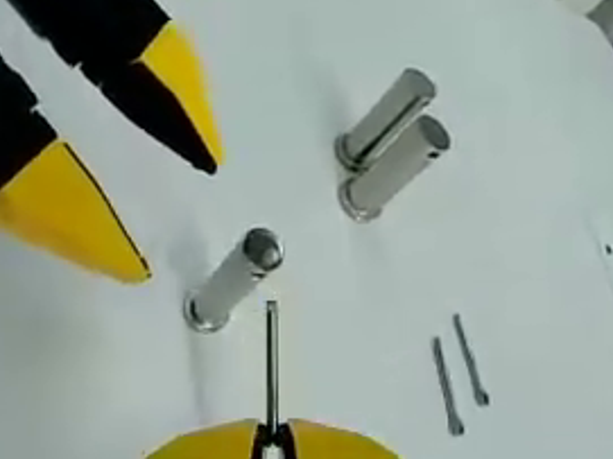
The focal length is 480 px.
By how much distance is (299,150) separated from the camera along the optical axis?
0.819ft

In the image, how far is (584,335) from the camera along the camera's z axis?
0.991ft

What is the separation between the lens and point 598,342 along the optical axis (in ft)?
1.01

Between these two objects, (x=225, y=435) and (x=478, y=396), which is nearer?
(x=225, y=435)

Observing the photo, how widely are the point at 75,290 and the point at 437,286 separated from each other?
18.0 cm

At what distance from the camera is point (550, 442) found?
0.24 m

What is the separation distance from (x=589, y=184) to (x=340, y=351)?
13.68 inches

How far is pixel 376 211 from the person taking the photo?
0.24m

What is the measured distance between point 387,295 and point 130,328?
12.4 centimetres

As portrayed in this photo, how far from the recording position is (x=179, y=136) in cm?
14.3

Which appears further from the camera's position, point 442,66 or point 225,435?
point 442,66

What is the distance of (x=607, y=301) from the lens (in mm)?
338

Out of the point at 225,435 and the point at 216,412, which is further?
the point at 216,412

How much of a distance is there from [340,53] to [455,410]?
232 millimetres

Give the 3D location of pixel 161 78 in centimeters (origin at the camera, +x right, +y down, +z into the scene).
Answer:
(-4.0, -4.3, 12.6)

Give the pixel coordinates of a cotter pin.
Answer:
[272,362]

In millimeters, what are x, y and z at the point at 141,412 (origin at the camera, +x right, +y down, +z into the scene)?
(-58, 67, 157)

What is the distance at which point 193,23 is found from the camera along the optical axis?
0.850 feet
